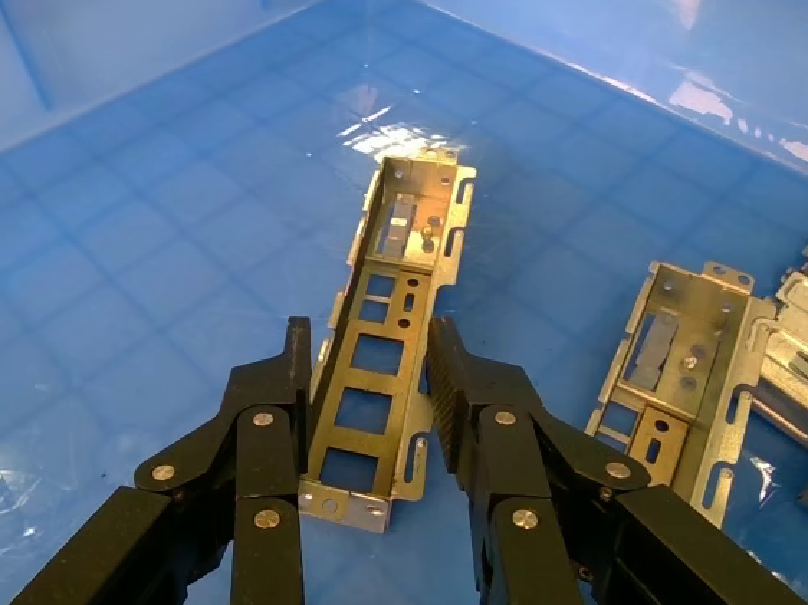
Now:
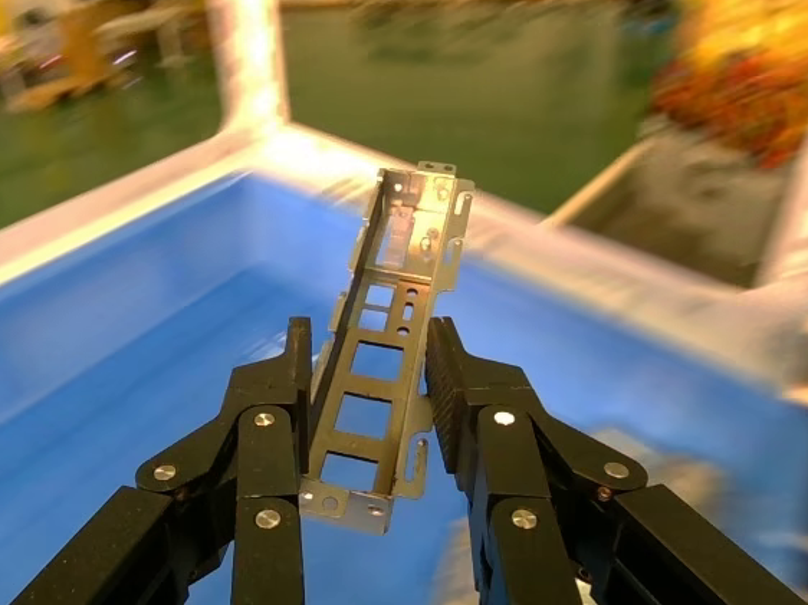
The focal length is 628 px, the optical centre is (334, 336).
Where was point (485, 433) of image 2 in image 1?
on the gripper
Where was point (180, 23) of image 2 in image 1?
out of view
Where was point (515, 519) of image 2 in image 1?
on the gripper
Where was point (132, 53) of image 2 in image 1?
out of view
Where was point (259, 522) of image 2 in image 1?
on the gripper
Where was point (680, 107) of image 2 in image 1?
out of view
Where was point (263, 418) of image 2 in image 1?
on the gripper
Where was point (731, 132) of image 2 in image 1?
out of view
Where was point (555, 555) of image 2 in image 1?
on the gripper
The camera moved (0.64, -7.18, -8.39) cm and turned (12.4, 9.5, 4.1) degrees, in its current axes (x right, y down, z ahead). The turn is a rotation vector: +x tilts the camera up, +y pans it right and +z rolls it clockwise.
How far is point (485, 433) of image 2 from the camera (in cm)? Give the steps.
Match in image 1: it moves with the camera, so can't triangulate
Depth by eye ≈ 11.6 cm
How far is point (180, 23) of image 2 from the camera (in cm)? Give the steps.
Match in image 1: out of view, so can't triangulate
Depth by eye ≈ 430.9 cm
